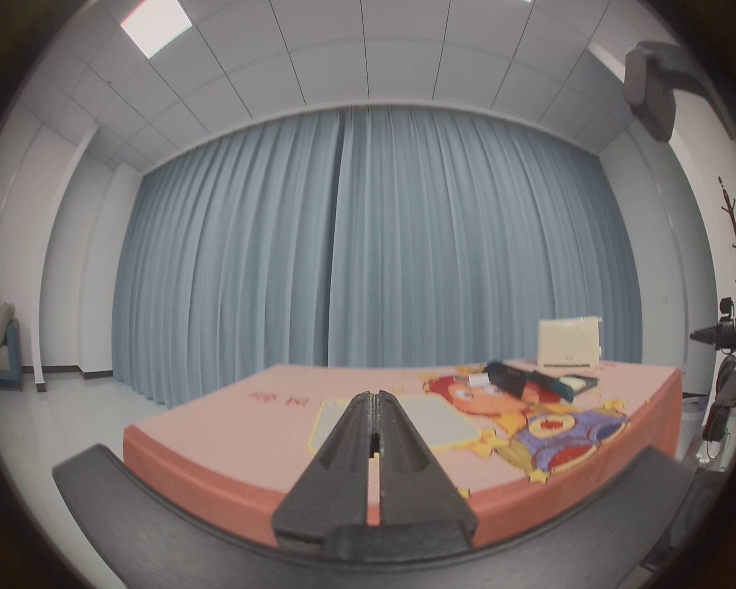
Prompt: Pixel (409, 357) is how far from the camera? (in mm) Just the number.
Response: 1170

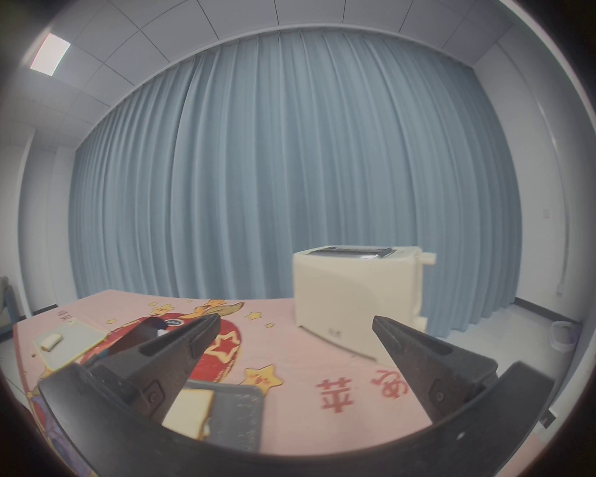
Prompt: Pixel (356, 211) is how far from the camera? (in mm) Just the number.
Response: 913

